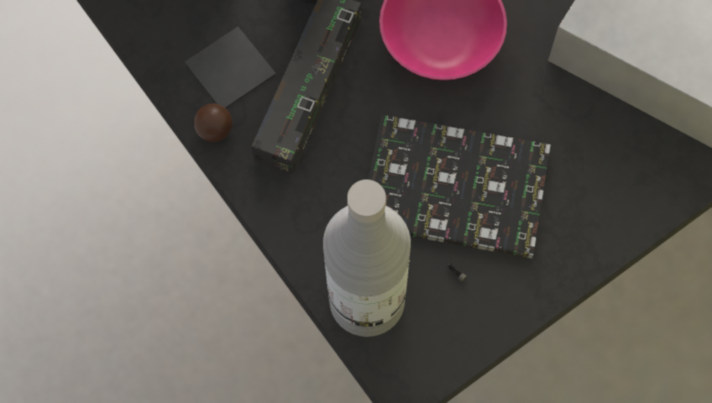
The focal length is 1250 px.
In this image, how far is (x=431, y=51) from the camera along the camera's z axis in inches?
53.14

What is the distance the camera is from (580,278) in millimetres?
1266

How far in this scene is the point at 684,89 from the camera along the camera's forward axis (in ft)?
4.103

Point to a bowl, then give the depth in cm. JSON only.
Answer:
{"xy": [443, 35], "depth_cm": 135.6}

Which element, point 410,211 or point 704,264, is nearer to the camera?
point 410,211

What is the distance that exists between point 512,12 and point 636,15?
147mm

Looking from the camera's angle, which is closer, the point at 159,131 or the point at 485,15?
the point at 485,15

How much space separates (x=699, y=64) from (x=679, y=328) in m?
0.705

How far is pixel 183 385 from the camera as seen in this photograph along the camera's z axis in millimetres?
1846

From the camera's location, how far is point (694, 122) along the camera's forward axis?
1287 millimetres

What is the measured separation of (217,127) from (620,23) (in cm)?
42.5

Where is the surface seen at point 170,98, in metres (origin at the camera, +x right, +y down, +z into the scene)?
(-0.199, -0.110, 1.338)

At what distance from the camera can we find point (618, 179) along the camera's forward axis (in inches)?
51.26

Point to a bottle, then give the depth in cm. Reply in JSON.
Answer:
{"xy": [367, 262], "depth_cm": 105.1}

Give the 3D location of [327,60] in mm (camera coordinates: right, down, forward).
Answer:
(-29, -147, 1307)

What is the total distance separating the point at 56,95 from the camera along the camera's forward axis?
2.008 m

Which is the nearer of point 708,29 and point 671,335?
point 708,29

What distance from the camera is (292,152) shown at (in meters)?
1.273

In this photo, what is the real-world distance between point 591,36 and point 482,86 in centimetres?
13.2
